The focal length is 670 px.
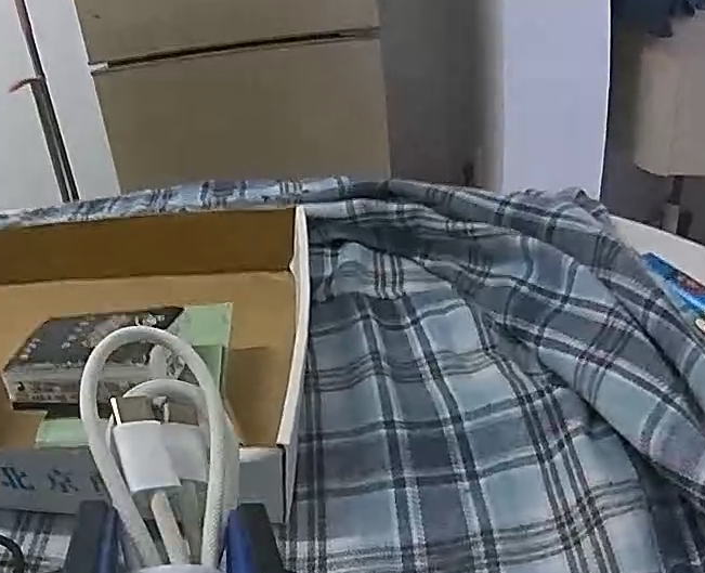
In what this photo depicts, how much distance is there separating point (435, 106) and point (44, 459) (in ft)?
5.311

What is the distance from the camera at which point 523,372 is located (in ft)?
0.976

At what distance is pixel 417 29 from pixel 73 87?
0.899 meters

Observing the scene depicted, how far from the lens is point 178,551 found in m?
0.099

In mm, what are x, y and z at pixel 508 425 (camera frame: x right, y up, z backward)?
(67, -55, -271)

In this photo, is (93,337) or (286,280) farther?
(286,280)

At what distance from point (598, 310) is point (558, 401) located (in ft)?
0.153

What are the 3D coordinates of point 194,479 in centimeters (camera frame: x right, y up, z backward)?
(-2.9, -3.6, -11.9)

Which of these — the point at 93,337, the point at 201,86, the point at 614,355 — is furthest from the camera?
the point at 201,86

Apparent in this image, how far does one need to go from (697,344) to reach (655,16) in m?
1.203

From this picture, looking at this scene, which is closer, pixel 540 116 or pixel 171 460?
pixel 171 460

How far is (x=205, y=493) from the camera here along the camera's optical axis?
0.118 m

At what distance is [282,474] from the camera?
8.37 inches

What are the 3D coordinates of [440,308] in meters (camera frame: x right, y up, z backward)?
(0.045, -0.010, -0.341)

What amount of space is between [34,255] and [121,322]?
0.161 metres

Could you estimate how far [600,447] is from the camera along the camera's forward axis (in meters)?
0.249

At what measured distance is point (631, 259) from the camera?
296 millimetres

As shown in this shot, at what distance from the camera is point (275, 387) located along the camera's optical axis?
0.968 feet

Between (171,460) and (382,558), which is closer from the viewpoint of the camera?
(171,460)

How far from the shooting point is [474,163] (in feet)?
5.117

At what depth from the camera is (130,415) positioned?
12.9 cm

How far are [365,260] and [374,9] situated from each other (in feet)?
2.842

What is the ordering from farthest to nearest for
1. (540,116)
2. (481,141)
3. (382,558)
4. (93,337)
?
(481,141), (540,116), (93,337), (382,558)
